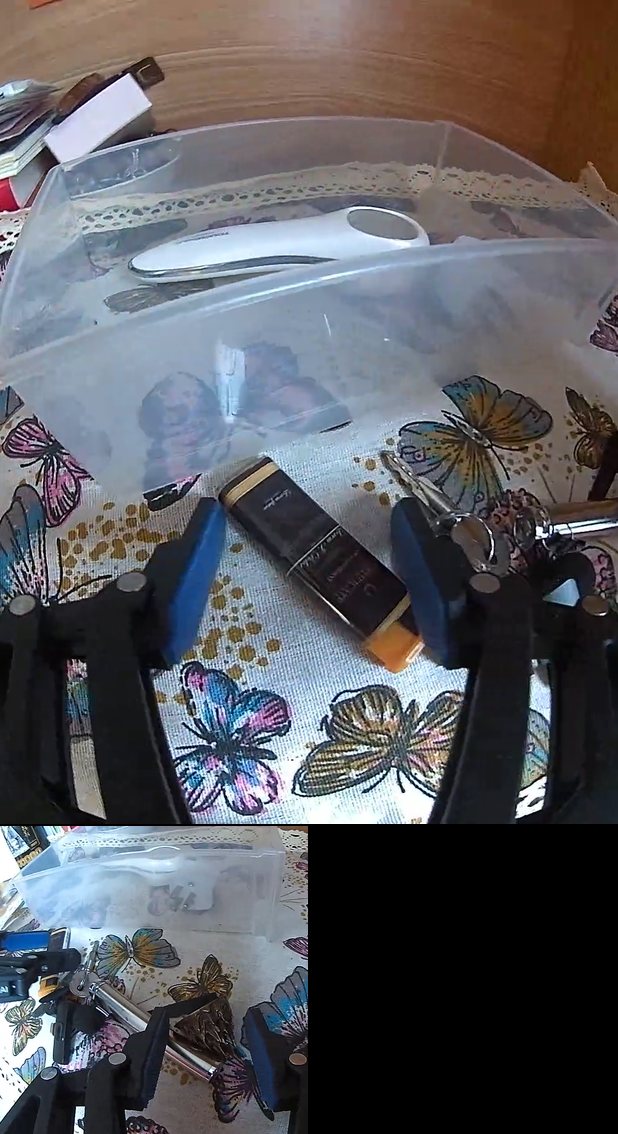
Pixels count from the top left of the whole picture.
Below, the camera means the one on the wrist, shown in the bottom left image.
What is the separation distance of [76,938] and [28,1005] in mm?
82

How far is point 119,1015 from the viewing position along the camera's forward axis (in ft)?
0.50

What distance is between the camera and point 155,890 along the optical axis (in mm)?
160

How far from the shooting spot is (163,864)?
0.452 ft

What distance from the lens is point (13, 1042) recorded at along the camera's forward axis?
17.2cm

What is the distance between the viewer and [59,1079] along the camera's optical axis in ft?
0.24

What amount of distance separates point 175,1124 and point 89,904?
0.18 meters

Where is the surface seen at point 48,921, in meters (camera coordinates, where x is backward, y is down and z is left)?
(-0.241, -0.062, 0.123)

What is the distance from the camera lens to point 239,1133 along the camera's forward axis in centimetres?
9.5

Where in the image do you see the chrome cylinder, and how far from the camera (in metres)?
[136,1014], 0.146 metres

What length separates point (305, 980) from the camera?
13.2 centimetres

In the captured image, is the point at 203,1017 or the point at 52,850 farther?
the point at 52,850

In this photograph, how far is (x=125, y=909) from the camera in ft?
0.62

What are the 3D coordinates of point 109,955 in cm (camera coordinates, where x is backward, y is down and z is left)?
(-19.7, -2.0, 3.9)

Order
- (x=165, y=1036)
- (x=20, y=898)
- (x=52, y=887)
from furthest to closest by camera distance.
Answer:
(x=20, y=898) > (x=52, y=887) > (x=165, y=1036)

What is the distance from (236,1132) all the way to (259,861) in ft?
0.50

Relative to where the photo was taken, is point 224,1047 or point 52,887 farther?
point 52,887

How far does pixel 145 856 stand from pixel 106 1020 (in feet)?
0.37
